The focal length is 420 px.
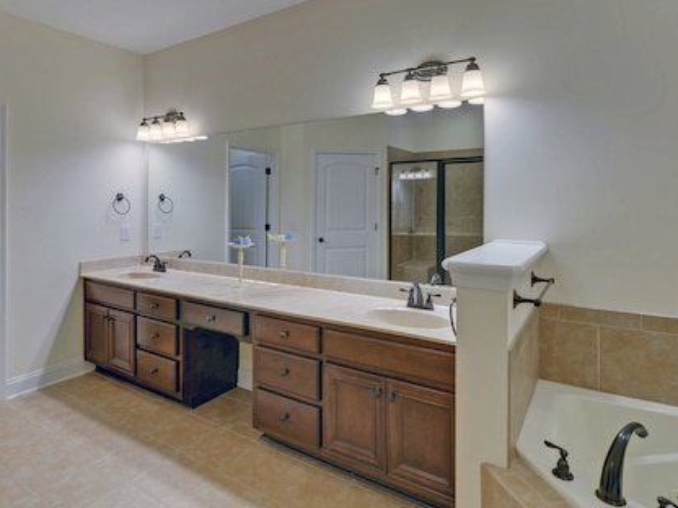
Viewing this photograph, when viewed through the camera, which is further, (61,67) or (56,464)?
(61,67)

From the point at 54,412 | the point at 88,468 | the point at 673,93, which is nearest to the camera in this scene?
the point at 673,93

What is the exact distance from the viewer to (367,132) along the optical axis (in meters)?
2.55

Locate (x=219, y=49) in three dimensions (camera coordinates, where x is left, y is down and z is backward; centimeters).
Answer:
(94, -158, -307)

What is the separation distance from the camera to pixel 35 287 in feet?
9.63

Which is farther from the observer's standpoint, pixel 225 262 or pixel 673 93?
pixel 225 262

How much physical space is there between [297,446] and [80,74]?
319 centimetres

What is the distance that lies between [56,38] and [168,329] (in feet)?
7.85

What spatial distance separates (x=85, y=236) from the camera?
3225mm

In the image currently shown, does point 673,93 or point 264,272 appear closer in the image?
point 673,93

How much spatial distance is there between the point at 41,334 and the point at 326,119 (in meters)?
2.65

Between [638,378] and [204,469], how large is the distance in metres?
2.08

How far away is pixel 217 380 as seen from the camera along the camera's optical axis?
9.84 feet

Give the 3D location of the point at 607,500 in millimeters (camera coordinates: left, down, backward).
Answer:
(-763, 708, -1319)

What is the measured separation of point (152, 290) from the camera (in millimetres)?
2783

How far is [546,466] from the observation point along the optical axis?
149cm

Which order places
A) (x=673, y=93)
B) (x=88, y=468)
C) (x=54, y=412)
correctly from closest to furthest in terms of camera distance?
(x=673, y=93)
(x=88, y=468)
(x=54, y=412)

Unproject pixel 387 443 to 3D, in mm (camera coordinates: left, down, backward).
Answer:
(-205, 862, -1981)

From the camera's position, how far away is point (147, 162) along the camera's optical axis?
3607 millimetres

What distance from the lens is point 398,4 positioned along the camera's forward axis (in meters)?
2.35

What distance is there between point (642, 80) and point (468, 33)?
2.64 feet

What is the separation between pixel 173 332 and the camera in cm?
272

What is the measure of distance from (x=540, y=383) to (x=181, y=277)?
98.6 inches
